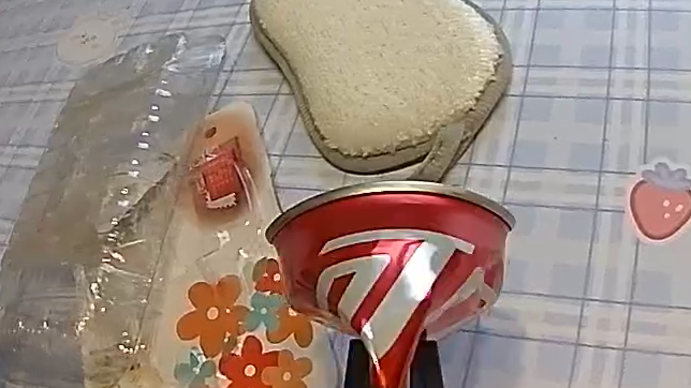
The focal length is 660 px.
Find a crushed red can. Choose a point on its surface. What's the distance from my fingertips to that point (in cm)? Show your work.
Where the fingertips would meet: pixel (391, 368), depth ~ 12.9 cm
Crushed red can: pixel (392, 262), depth ~ 11.9 cm
Forward = object depth - fingertip depth = 11.9 - 12.9 = -1.0 cm
Right of the fingertips ~ 0.0 cm
Down from the fingertips ~ -2.3 cm
Total distance = sqrt(forward**2 + right**2 + down**2) = sqrt((-1.0)**2 + 0.0**2 + (-2.3)**2) = 2.5 cm
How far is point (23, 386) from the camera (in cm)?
27.5
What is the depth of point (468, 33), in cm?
27.2
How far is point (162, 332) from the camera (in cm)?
25.6
